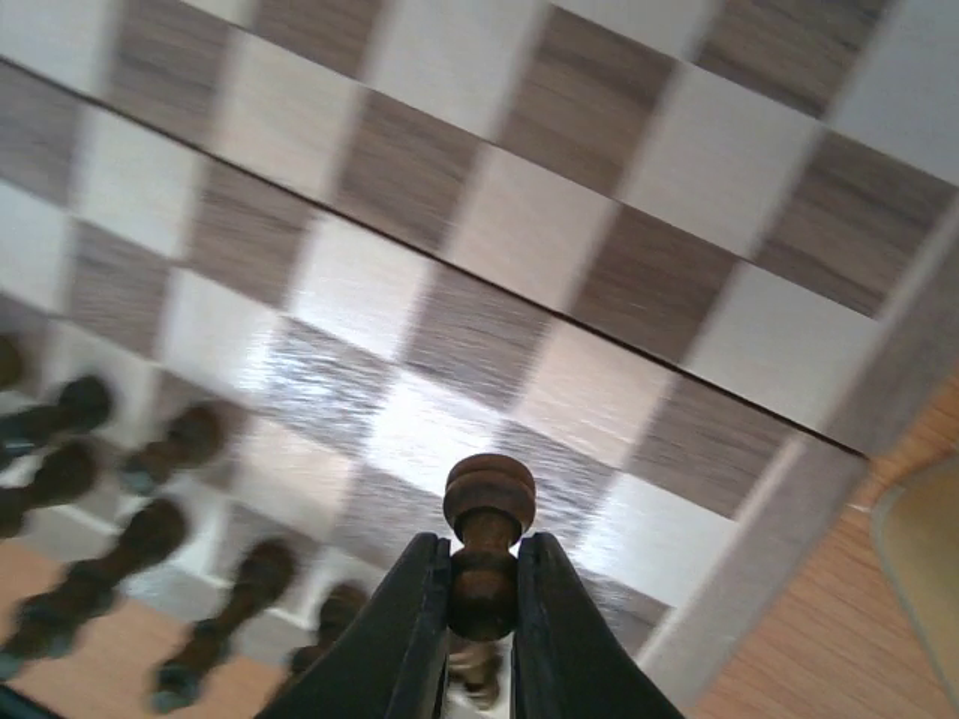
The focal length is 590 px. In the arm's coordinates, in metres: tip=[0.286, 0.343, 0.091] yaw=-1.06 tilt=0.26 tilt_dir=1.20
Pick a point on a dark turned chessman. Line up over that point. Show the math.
Dark turned chessman: pixel (81, 408)
Spot straight below the gripper: (487, 556)
Gap right in the image ≈ -0.118 m
Gap up in the image ≈ 0.003 m
Image right, in the arm's axes = (cos(yaw), sin(yaw)) = (cos(-1.06), sin(-1.06)) = (0.489, -0.872)
Image up, in the arm's axes = (-sin(yaw), cos(yaw)) = (0.872, 0.489)
Move = gap right × image right + gap up × image up = -0.118 × (0.489, -0.872) + 0.003 × (0.872, 0.489) = (-0.055, 0.104) m
Target = tip + move = (0.286, 0.343) + (-0.055, 0.104) = (0.231, 0.447) m
Length of the move = √((-0.055)² + 0.104²) = 0.118 m
Lined up already (within 0.02 m)? 0.118 ≥ 0.02, so no
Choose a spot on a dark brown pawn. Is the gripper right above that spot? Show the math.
Dark brown pawn: pixel (195, 438)
Spot straight below the gripper: (487, 556)
Gap right in the image ≈ -0.085 m
Gap up in the image ≈ -0.004 m
Image right, in the arm's axes = (cos(yaw), sin(yaw)) = (cos(-1.06), sin(-1.06)) = (0.489, -0.872)
Image up, in the arm's axes = (-sin(yaw), cos(yaw)) = (0.872, 0.489)
Move = gap right × image right + gap up × image up = -0.085 × (0.489, -0.872) + (-0.004) × (0.872, 0.489) = (-0.045, 0.072) m
Target = tip + move = (0.286, 0.343) + (-0.045, 0.072) = (0.241, 0.415) m
Length of the move = √((-0.045)² + 0.072²) = 0.085 m
Lined up (within 0.02 m)? 0.085 ≥ 0.02, so no
